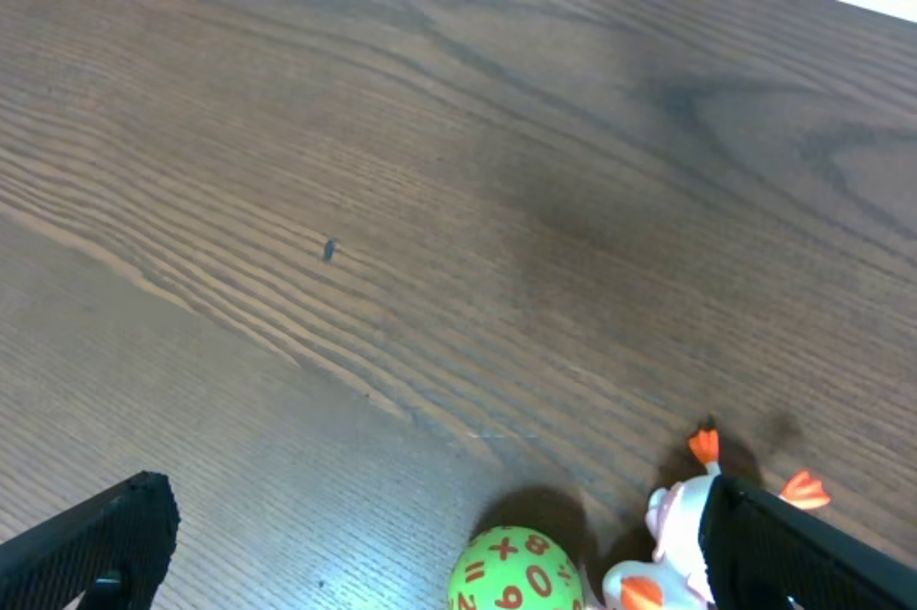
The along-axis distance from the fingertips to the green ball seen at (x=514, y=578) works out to 10.1 cm.
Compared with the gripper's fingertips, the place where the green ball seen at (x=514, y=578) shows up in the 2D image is lower.
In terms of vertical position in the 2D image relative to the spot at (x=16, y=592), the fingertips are further up.
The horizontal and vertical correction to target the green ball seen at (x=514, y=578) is 3.9 cm to the right and 14.8 cm down.
